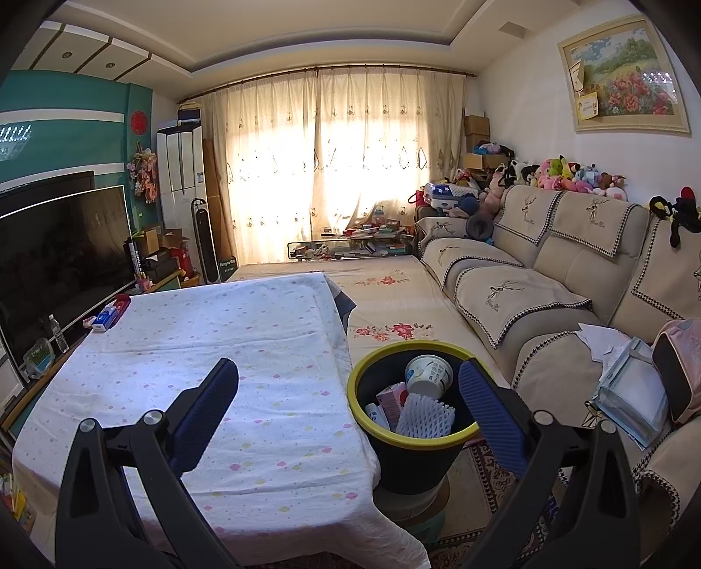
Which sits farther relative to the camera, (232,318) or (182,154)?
(182,154)

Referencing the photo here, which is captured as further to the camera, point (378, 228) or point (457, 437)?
point (378, 228)

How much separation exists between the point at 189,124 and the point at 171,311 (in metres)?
2.627

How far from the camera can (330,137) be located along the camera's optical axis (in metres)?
2.596

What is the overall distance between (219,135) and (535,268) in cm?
331.8

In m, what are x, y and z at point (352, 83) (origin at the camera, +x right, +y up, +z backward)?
(0.045, 2.206, -2.317)

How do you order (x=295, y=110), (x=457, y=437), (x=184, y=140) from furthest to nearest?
(x=295, y=110), (x=184, y=140), (x=457, y=437)

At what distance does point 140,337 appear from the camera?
43.6 centimetres

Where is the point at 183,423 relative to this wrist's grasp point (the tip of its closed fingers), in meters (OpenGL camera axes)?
(-0.053, -0.007, 0.063)

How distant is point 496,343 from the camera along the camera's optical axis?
959mm

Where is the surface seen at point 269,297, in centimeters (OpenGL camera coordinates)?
(-17.4, -2.4, -58.0)

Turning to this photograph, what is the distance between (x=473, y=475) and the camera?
73.4 centimetres

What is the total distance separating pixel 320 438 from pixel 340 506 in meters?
0.086

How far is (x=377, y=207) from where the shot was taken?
2.887 meters

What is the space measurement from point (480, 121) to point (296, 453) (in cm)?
322.7

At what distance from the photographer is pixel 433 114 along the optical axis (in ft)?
7.965

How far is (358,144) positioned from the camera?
8.607 ft

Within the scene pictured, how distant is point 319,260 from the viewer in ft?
8.982

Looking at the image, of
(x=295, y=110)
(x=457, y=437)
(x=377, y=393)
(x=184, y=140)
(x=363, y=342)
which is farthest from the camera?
(x=295, y=110)

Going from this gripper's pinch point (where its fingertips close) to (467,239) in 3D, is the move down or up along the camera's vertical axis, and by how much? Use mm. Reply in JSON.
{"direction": "up", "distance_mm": 414}

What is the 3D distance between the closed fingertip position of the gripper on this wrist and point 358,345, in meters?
1.196

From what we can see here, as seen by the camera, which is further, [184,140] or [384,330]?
[184,140]

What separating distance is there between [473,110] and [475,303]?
250.1 centimetres

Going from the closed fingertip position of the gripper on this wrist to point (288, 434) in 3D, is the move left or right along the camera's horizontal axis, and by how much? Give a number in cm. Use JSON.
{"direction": "left", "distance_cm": 6.7}

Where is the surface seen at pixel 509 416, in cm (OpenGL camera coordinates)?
(5.2, -4.2, -6.8)

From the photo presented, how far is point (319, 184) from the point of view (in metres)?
2.813

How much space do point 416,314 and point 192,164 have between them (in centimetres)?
256.7
